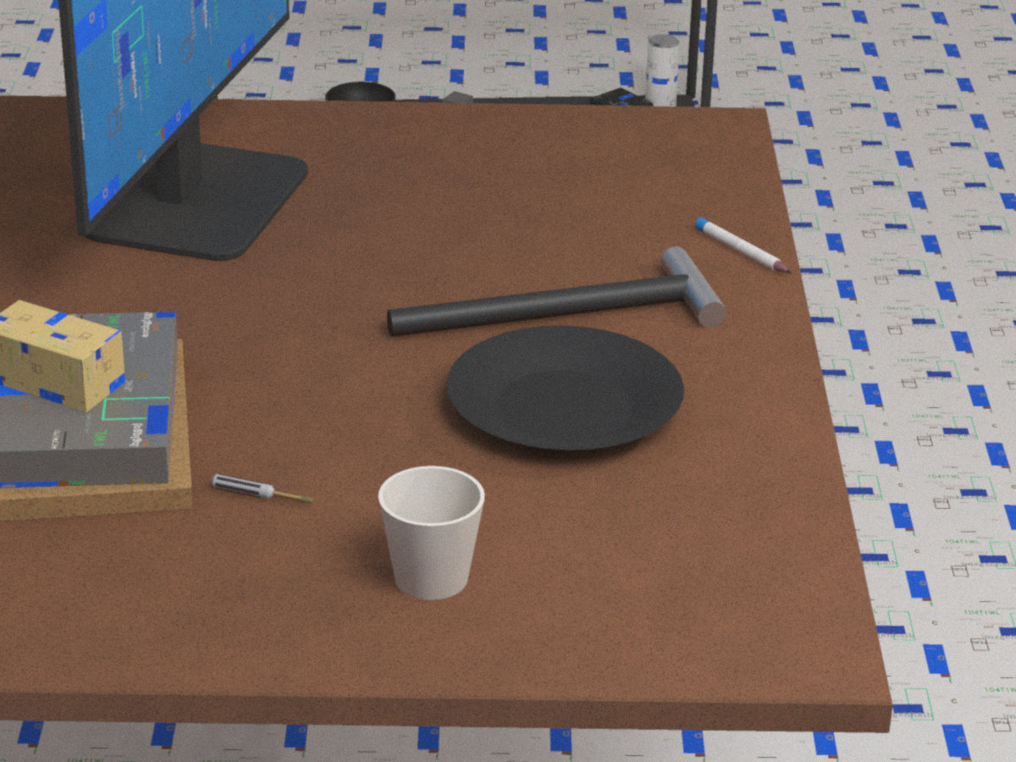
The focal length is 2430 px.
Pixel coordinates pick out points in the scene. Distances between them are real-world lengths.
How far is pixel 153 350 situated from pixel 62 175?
471 millimetres

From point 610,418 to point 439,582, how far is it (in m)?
0.297

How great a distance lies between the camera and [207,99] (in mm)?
2403

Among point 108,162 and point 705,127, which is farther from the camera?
point 705,127

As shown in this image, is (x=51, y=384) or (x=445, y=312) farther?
(x=445, y=312)

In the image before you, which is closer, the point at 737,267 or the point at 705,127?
the point at 737,267

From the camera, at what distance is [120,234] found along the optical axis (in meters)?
2.350

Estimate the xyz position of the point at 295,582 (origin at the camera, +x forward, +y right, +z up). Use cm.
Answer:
(189.0, -16.6, -15.6)

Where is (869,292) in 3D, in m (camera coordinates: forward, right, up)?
(3.666, 0.545, 0.133)

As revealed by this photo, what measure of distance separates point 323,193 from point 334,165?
0.064 m

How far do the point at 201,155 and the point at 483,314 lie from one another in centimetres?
39.6

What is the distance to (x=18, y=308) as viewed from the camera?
202.7 cm

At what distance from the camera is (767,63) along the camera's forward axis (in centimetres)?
438.3

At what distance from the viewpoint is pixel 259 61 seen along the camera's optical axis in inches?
171.17

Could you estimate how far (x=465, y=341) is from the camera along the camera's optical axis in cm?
220.8

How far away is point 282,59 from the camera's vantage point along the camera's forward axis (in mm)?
4356

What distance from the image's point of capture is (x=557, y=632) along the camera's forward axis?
1.842 m
